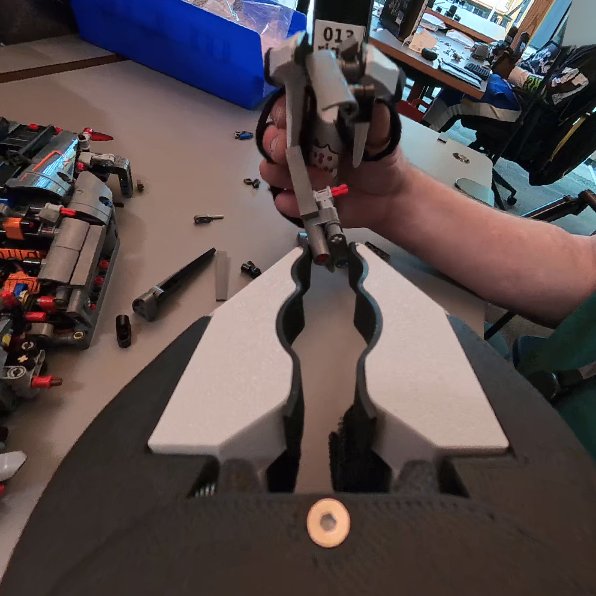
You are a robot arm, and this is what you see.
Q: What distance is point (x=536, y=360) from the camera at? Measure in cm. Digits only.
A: 29
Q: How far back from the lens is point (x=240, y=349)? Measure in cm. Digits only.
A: 9
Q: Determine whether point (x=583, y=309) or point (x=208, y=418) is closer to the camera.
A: point (x=208, y=418)
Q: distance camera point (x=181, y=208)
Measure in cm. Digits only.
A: 34
